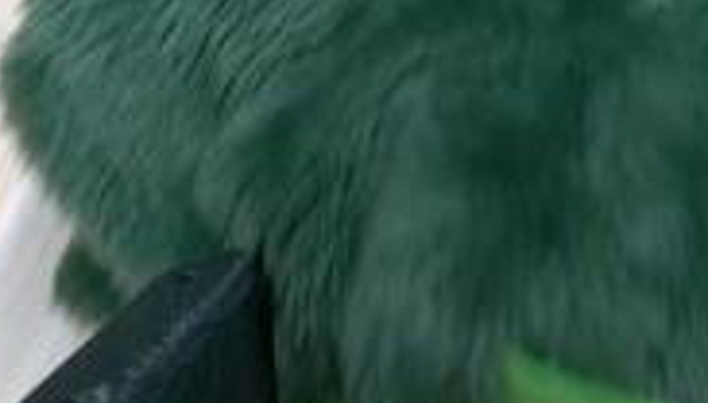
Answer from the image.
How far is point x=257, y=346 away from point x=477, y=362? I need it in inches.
1.0 in
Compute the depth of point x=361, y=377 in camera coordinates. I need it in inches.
3.7 in
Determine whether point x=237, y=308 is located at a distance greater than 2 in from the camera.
Yes
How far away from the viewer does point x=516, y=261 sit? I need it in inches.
4.2 in
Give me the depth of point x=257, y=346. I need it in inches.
3.7 in
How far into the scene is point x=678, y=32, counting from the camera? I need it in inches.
3.9 in
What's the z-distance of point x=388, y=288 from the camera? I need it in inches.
3.6 in
